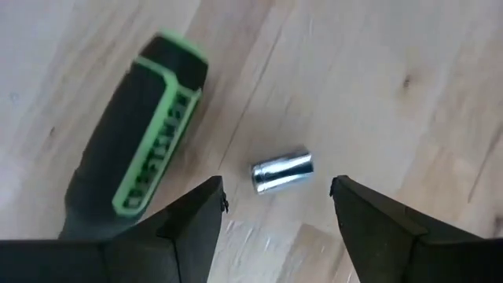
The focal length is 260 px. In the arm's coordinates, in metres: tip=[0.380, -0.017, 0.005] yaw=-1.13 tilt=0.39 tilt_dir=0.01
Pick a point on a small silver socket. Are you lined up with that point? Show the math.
Small silver socket: at (280, 173)
Going straight down, the gripper lands at: (274, 180)
Offset right in the image ≈ 0.003 m
Offset up in the image ≈ 0.003 m
Image right, in the arm's axes = (cos(yaw), sin(yaw)) = (cos(-1.13), sin(-1.13)) = (0.427, -0.904)
Image up, in the arm's axes = (-sin(yaw), cos(yaw)) = (0.904, 0.427)
Move = offset right × image right + offset up × image up = 0.003 × (0.427, -0.904) + 0.003 × (0.904, 0.427) = (0.004, -0.001) m
New position = tip + move = (0.380, -0.017) + (0.004, -0.001) = (0.384, -0.018) m
Distance to move = √(0.004² + (-0.001)²) = 0.004 m
Lined up (within 0.02 m)? 0.004 < 0.02, so yes
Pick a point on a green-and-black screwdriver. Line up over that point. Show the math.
Green-and-black screwdriver: at (138, 170)
Going straight down, the gripper lands at: (274, 180)
Offset right in the image ≈ -0.055 m
Offset up in the image ≈ 0.008 m
Image right, in the arm's axes = (cos(yaw), sin(yaw)) = (cos(-1.13), sin(-1.13)) = (0.427, -0.904)
Image up, in the arm's axes = (-sin(yaw), cos(yaw)) = (0.904, 0.427)
Move = offset right × image right + offset up × image up = -0.055 × (0.427, -0.904) + 0.008 × (0.904, 0.427) = (-0.016, 0.053) m
New position = tip + move = (0.380, -0.017) + (-0.016, 0.053) = (0.364, 0.036) m
Distance to move = √((-0.016)² + 0.053²) = 0.055 m
Lined up before the move (within 0.02 m)? 0.055 ≥ 0.02, so no
